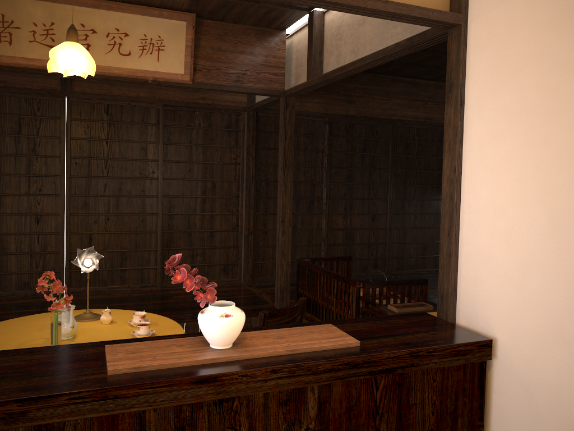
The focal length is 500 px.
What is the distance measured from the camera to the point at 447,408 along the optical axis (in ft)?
7.14

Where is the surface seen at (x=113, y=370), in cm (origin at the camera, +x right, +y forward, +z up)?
(-60, 172, -59)

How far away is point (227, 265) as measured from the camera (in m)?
5.76

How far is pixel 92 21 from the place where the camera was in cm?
389

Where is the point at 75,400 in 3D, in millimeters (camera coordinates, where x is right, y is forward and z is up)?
(-672, 1583, -636)

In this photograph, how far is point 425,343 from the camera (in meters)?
2.14

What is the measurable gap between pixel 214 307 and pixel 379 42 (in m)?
2.19

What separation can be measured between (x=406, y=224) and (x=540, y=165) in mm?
4618

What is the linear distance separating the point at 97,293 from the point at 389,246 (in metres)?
3.60

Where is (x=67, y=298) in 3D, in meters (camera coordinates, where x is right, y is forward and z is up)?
(-1.21, 2.75, -0.54)

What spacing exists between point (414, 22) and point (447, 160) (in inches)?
27.4

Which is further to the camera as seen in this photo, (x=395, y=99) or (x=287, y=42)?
(x=395, y=99)

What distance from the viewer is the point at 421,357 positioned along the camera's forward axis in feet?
6.84

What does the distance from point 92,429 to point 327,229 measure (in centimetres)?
467

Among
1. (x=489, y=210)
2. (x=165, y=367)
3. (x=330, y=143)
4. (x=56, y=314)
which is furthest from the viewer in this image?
(x=330, y=143)

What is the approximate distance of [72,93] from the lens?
4.99m

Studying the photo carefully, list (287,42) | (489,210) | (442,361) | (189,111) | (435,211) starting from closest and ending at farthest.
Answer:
(442,361) < (489,210) < (287,42) < (189,111) < (435,211)

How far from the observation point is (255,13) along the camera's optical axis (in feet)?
13.6

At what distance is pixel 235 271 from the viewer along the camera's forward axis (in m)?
5.79

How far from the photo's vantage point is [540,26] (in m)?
2.05

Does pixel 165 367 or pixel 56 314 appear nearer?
pixel 165 367

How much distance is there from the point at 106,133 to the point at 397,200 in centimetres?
367

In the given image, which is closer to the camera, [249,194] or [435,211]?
[249,194]
